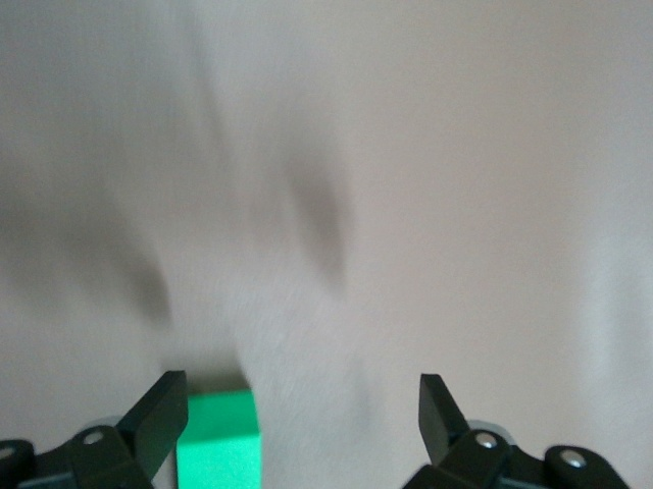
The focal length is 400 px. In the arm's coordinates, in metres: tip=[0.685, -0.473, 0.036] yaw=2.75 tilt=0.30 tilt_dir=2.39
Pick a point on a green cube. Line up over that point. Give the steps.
Green cube: pixel (219, 441)
Going straight down, the gripper lands at: (286, 352)
Gap right in the picture ≈ -0.035 m
Gap up in the picture ≈ -0.020 m
Picture right, in the arm's axes = (cos(yaw), sin(yaw)) = (cos(2.75), sin(2.75)) = (-0.924, 0.382)
Picture up, in the arm's axes = (-sin(yaw), cos(yaw)) = (-0.382, -0.924)
Move = gap right × picture right + gap up × picture up = -0.035 × (-0.924, 0.382) + (-0.020) × (-0.382, -0.924) = (0.040, 0.005) m
New position = tip + move = (0.685, -0.473) + (0.040, 0.005) = (0.725, -0.468) m
Length of the move = √(0.040² + 0.005²) = 0.040 m
Lined up to begin with (within 0.02 m)? 0.040 ≥ 0.02, so no
